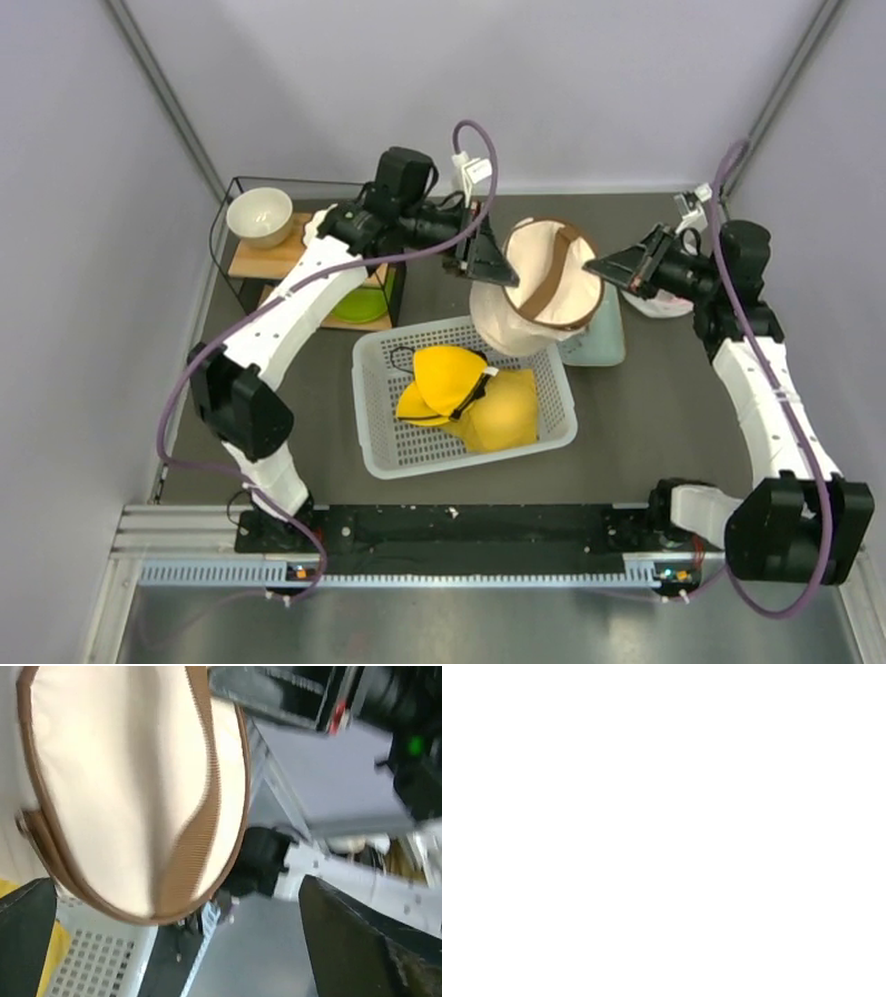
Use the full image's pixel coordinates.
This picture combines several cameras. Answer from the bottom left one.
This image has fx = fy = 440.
Laterally, the bag near (113, 754) lies away from the gripper tips by 2.7 cm to the left.
In the pointing direction, the distance still to close between the jaws and the bag near (113, 754) is 6.2 cm.
